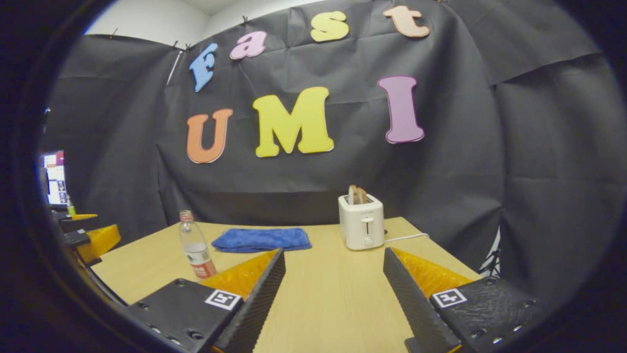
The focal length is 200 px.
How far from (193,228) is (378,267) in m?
0.506

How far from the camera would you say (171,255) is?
0.588 metres

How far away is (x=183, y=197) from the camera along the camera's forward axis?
1070 millimetres

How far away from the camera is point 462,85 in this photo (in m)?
0.639

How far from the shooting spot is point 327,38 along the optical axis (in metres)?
0.812

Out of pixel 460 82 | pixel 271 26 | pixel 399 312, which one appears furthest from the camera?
pixel 271 26

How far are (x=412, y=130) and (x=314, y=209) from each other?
56.4cm

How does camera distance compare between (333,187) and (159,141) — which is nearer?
(333,187)

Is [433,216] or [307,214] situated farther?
[307,214]

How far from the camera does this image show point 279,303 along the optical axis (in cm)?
37.7

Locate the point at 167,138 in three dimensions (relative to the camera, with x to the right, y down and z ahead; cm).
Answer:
(-91.8, -26.5, 102.2)

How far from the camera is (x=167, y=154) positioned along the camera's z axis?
100.9 centimetres

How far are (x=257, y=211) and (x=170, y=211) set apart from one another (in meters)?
0.684

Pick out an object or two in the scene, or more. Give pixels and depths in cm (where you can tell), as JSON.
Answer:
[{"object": "blue cloth", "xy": [262, 239], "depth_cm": 74.3}, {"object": "water bottle", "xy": [195, 245]}]

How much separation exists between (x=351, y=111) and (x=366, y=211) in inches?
18.66

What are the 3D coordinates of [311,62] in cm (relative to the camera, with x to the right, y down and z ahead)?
(-2.2, -61.1, 83.3)

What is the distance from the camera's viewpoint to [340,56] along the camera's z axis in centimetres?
79.9

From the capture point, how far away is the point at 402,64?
70.5cm
